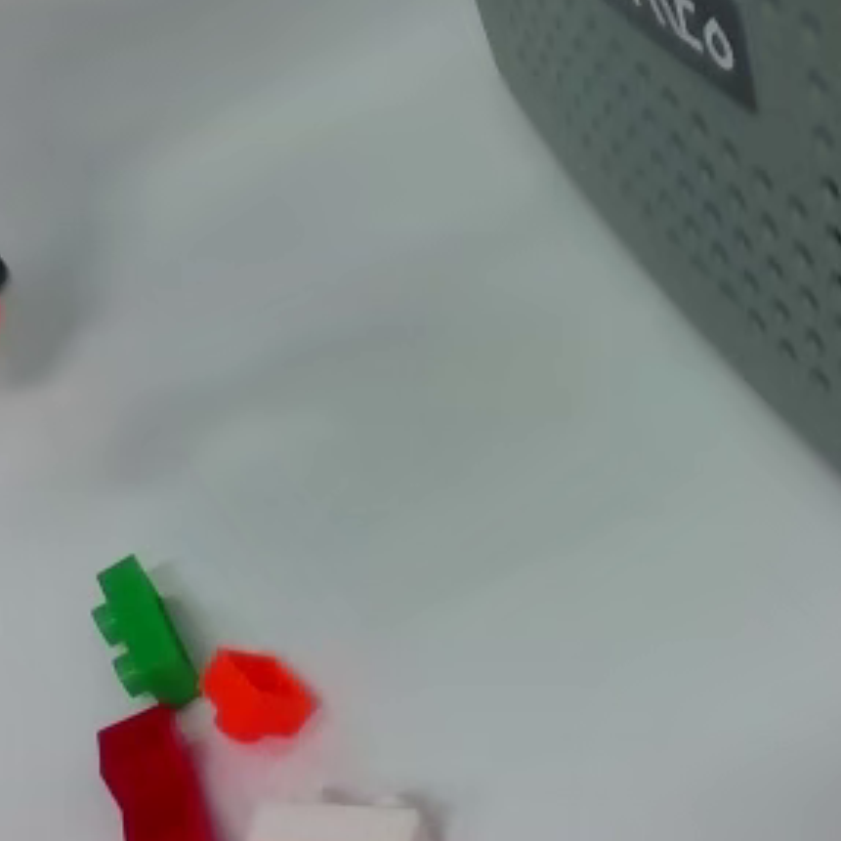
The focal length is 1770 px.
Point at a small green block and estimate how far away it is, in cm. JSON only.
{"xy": [130, 616], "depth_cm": 36.1}
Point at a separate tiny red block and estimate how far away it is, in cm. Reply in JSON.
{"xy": [256, 695], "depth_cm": 33.6}
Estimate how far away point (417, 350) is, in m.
0.408
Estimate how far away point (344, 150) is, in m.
0.470
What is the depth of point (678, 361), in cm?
38.0
